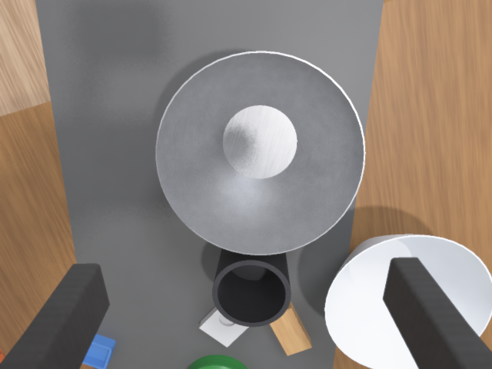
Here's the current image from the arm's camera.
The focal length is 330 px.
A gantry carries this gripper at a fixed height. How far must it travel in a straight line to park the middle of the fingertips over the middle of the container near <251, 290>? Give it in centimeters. 13.3
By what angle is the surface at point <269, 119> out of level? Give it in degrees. 0
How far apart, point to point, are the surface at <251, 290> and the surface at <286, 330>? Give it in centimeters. 7.4
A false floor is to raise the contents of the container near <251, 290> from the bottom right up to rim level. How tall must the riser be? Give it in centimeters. 6.9
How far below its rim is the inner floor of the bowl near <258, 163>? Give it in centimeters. 7.8
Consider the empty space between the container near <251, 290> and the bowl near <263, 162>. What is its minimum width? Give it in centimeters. 1.1
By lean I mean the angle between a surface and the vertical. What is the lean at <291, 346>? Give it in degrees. 90
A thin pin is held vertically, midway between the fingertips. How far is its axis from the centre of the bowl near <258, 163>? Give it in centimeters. 0.5
